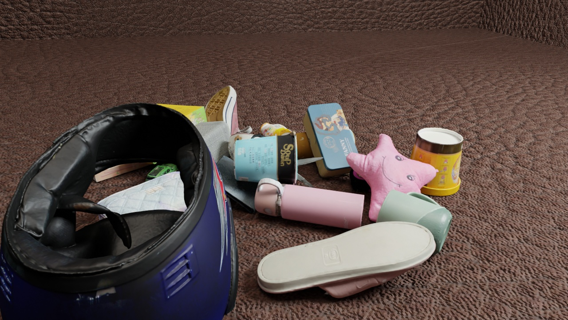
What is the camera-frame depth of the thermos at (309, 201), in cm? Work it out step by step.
Edges: (255, 194), (363, 213)
True size across the view ≈ 20.0 cm
Apparent size = √((363 − 255)² + (213 − 194)²) = 110 px
Focal length ≈ 410 px
Distance from the camera = focal length × true size / apparent size = 410 × 20.0 / 110 = 74.5 cm
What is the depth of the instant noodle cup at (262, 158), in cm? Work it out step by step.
Edges: (234, 158), (297, 158)
True size across the view ≈ 12.4 cm
Apparent size = 297 − 234 = 63 px
Distance from the camera = focal length × true size / apparent size = 410 × 12.4 / 63 = 80.7 cm
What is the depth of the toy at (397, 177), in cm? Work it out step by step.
Edges: (368, 216), (437, 170)
True size across the view ≈ 16.5 cm
Apparent size = √((437 − 368)² + (216 − 170)²) = 83 px
Distance from the camera = focal length × true size / apparent size = 410 × 16.5 / 83 = 81.5 cm
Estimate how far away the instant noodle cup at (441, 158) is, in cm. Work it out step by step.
Edges: (436, 127), (436, 195)
True size across the view ≈ 14.6 cm
Apparent size = 195 − 127 = 68 px
Distance from the camera = focal length × true size / apparent size = 410 × 14.6 / 68 = 88.0 cm
